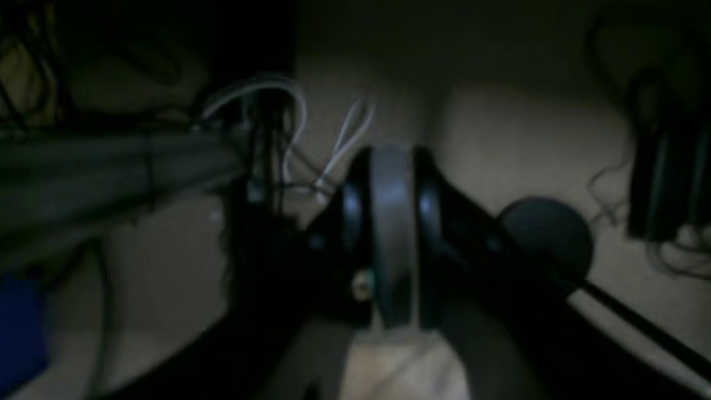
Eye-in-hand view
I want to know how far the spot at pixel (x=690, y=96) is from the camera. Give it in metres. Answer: Roughly 0.490 m.
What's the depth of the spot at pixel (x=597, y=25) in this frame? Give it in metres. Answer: Roughly 0.477 m.
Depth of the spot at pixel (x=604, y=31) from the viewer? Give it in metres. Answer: Roughly 0.479 m.
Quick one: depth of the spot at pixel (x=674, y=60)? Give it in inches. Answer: Roughly 19.0 in.
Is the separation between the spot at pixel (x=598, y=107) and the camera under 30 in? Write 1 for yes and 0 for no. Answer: 1
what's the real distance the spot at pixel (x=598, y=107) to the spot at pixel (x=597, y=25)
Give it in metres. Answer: Roughly 0.095 m.
